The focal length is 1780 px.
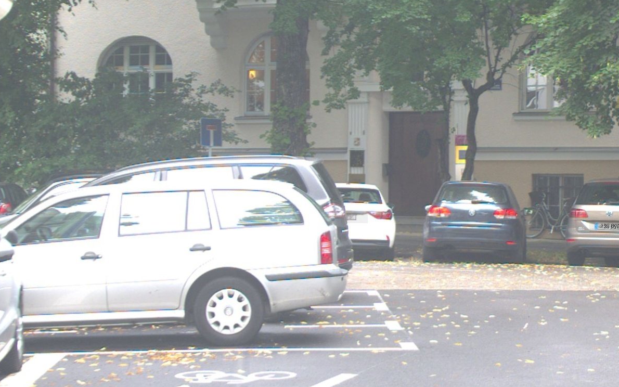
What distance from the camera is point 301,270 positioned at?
1552 cm

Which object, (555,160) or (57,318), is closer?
(57,318)

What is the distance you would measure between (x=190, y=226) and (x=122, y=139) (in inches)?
924

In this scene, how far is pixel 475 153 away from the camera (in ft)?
138

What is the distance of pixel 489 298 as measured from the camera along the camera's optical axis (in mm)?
21137

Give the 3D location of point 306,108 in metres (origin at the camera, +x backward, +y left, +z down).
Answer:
(-37.28, 0.07, -1.76)

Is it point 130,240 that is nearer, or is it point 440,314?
point 130,240

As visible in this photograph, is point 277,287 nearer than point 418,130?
Yes

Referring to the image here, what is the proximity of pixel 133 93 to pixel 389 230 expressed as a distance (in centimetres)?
893

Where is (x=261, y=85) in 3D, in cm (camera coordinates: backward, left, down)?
(-4526, 121, -274)

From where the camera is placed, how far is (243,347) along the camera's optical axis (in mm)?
15553

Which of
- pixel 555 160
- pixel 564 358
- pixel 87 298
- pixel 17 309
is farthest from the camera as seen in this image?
pixel 555 160

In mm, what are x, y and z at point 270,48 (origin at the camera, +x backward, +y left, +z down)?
(-45101, 981, -3638)

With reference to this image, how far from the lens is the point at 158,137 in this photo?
3803 centimetres

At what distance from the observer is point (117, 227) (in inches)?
611

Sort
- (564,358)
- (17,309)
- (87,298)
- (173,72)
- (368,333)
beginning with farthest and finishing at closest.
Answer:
(173,72) > (368,333) > (87,298) > (564,358) > (17,309)

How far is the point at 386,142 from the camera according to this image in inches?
1703

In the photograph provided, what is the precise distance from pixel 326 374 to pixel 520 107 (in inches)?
1138

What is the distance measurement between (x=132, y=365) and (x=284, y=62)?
30999 mm

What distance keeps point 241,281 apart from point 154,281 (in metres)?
0.76

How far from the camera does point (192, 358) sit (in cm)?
1450

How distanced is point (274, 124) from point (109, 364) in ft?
97.0

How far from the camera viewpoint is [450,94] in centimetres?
3549
